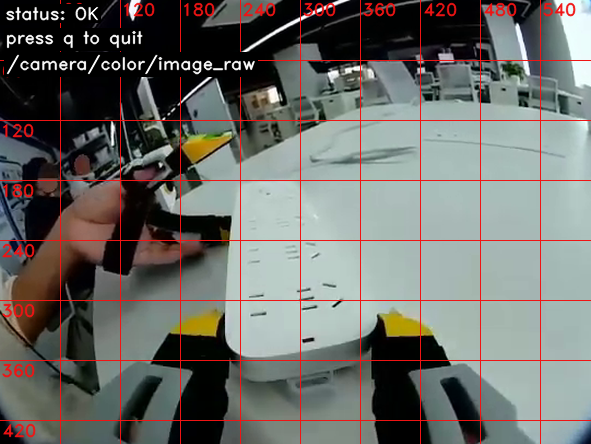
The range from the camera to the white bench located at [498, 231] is 13.6 cm.
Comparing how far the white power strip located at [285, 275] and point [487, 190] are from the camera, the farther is point [487, 190].
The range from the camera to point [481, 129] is 34.3 cm.
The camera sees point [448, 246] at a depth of 14.8 cm.
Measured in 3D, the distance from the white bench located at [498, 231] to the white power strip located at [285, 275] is 17.5 cm.
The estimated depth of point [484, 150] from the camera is 26.2 cm.
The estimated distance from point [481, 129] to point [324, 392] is 53.6 cm.
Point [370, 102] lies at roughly 289.5 cm from the camera.
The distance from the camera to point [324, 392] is 9.4 cm.
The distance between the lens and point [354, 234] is 20.0 cm.
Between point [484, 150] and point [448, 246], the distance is 25.3 cm.
